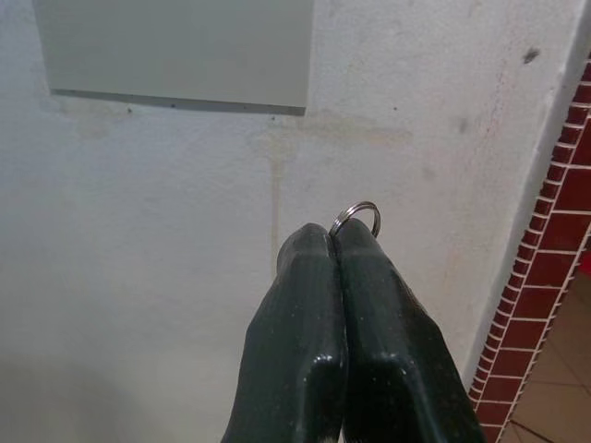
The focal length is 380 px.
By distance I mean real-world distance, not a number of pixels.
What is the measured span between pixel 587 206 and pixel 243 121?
0.400m

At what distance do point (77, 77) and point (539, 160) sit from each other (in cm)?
53.6

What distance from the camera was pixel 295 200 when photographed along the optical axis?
466mm

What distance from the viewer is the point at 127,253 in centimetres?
51.9

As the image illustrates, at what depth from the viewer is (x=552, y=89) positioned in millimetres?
396

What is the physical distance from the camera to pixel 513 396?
1.739 ft

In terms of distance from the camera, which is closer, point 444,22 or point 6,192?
point 444,22

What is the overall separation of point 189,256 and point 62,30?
0.981 feet

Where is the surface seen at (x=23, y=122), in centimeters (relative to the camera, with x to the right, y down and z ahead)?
(-33.3, -11.8, 45.4)

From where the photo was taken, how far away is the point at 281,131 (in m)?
0.432

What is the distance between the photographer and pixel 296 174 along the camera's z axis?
0.452 meters

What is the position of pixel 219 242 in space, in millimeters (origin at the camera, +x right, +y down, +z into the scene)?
(-102, 31, 499)

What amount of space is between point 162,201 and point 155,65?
165mm

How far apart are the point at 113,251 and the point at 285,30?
36.9 cm

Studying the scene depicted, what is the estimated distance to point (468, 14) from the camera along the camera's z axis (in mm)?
373

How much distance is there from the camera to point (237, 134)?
1.434 feet

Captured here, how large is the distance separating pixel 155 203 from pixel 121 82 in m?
0.150

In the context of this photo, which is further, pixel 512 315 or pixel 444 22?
pixel 512 315

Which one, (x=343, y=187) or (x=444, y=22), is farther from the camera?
(x=343, y=187)

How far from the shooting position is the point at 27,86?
435mm

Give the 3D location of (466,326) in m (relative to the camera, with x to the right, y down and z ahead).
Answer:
(0.239, 0.150, 0.521)
